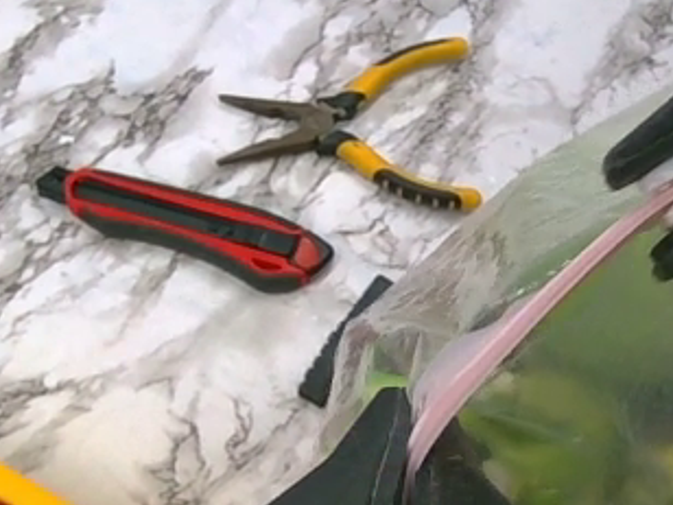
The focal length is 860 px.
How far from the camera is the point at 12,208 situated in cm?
49.0

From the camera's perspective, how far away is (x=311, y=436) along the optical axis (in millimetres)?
426

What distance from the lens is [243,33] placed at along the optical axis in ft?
1.777

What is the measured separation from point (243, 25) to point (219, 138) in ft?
0.272

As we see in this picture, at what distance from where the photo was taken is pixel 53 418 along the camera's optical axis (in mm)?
435

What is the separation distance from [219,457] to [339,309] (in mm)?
98

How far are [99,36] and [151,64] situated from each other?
3.9cm

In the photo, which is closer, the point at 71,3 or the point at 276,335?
the point at 276,335

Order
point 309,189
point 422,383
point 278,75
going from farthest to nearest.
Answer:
point 278,75 > point 309,189 > point 422,383

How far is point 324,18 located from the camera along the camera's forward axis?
0.546 metres

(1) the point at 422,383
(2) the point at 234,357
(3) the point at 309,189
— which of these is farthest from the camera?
(3) the point at 309,189

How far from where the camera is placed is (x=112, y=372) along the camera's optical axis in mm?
445

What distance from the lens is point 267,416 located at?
431 mm

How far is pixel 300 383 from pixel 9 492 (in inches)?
5.49

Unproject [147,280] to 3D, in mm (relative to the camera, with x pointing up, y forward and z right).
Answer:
(-16, 468, -98)

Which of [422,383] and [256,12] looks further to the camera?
[256,12]

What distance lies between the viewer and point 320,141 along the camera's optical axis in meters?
0.493

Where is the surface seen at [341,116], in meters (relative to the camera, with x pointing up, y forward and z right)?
(0.077, 0.502, 0.005)

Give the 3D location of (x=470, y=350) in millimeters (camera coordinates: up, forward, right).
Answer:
(-14, 119, 19)

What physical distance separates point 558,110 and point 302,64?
0.156 m

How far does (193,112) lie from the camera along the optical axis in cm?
51.6

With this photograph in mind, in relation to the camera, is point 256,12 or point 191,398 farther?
point 256,12
